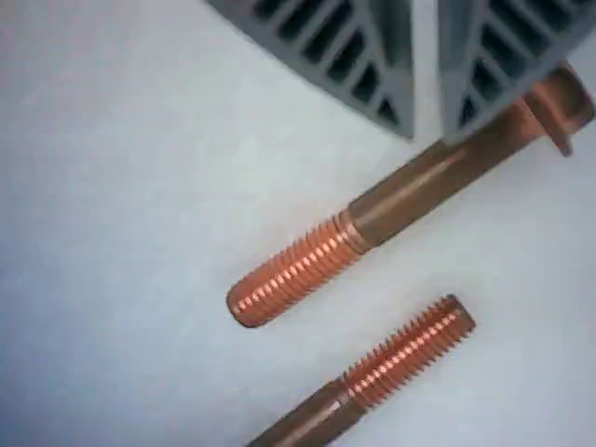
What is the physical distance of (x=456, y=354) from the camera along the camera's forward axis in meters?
0.163

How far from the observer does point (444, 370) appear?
0.161m

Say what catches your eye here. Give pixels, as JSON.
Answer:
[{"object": "bolt", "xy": [410, 192]}]

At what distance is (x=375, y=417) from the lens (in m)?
0.156
